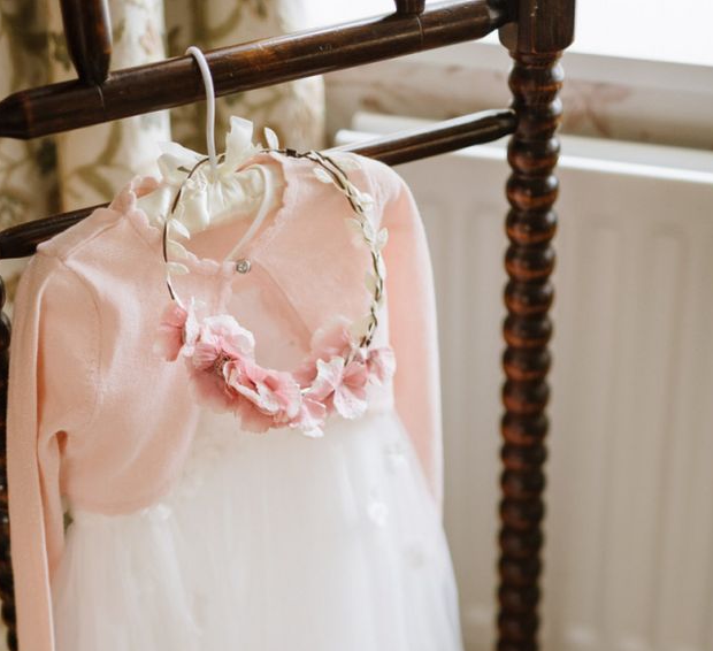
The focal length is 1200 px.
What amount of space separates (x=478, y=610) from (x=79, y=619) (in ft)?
2.33

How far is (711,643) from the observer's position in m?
1.52

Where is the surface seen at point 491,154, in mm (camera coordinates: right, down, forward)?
(152, -193, 1361)

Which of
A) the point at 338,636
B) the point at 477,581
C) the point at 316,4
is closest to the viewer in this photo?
the point at 338,636

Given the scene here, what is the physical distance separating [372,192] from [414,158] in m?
0.07

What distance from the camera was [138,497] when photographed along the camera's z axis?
3.29ft

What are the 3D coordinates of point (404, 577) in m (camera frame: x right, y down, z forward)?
(0.05, 0.25, 1.19)

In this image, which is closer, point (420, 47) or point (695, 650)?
point (420, 47)

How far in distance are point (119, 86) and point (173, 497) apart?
1.16ft

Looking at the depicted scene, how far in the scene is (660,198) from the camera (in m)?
1.31

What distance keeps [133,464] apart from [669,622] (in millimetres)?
832

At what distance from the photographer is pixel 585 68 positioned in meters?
1.39

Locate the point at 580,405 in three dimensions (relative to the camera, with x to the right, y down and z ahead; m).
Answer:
(0.27, 0.10, 1.45)

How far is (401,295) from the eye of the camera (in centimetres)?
110

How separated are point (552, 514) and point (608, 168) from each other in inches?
18.2

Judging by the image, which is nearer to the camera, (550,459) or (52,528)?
(52,528)

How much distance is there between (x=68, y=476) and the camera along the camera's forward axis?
98 centimetres

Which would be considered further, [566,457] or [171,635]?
[566,457]

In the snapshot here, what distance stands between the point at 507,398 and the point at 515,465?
3.0 inches

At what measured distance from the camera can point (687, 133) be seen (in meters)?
1.41

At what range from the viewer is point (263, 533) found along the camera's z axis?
3.53ft

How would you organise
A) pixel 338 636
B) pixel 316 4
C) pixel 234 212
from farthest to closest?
pixel 316 4, pixel 338 636, pixel 234 212

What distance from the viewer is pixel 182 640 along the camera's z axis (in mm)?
1070
